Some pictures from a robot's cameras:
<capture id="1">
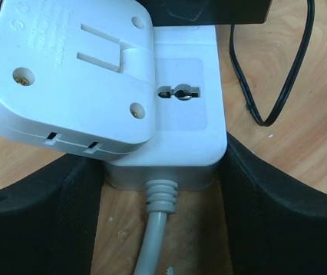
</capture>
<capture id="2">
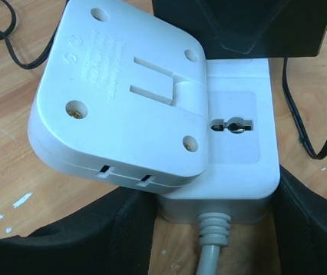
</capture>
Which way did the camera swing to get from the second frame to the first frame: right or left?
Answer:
right
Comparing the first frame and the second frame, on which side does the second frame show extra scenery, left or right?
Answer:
left
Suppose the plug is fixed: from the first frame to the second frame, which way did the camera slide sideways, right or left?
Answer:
left
